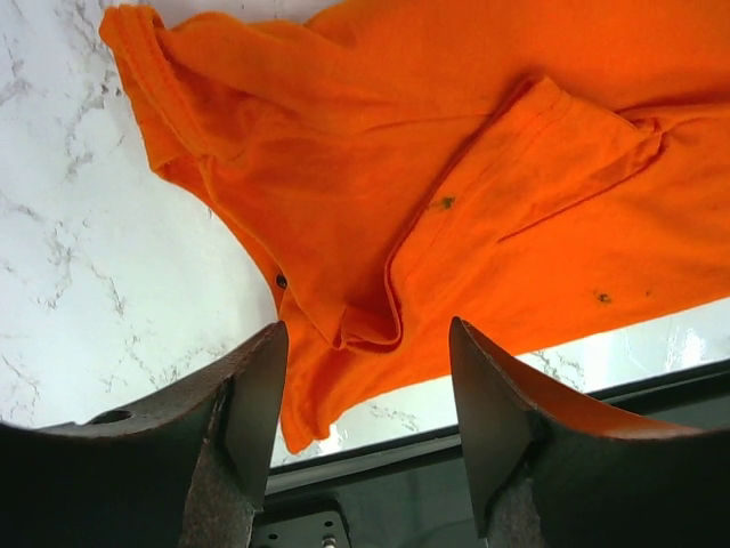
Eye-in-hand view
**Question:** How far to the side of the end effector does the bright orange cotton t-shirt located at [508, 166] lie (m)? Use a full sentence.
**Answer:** The left-right offset of the bright orange cotton t-shirt located at [508, 166] with respect to the end effector is 0.064 m to the right.

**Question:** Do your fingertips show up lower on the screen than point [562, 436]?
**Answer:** No.

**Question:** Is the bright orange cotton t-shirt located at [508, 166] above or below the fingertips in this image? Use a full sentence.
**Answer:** In the image, the bright orange cotton t-shirt located at [508, 166] is above the fingertips.

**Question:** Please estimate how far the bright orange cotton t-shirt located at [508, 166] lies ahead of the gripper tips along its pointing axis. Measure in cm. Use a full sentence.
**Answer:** Depth-wise, along the approach, the bright orange cotton t-shirt located at [508, 166] lies in front of the fingers by 8.8 cm.

